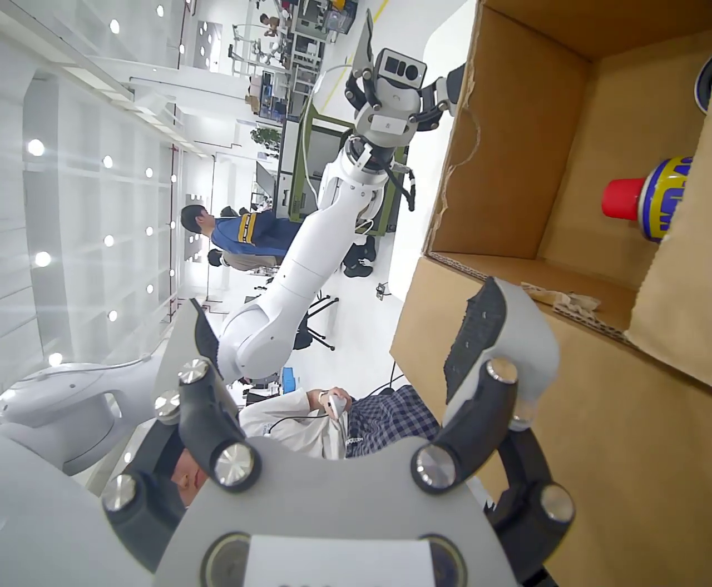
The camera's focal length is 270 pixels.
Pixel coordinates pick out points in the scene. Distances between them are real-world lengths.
**what is distance between the spot at 384,21 and the spot at 322,360**
The estimated distance from the spot at 322,360 to the spot at 384,21 is 3841 mm.

**depth from camera for the red cap**
Seen from the camera, the red cap lies at a depth of 207 mm.

**Now find how far the spot at 568,468 is from the spot at 557,81.**
The spot at 568,468 lies at a distance from the spot at 557,81 of about 343 mm.

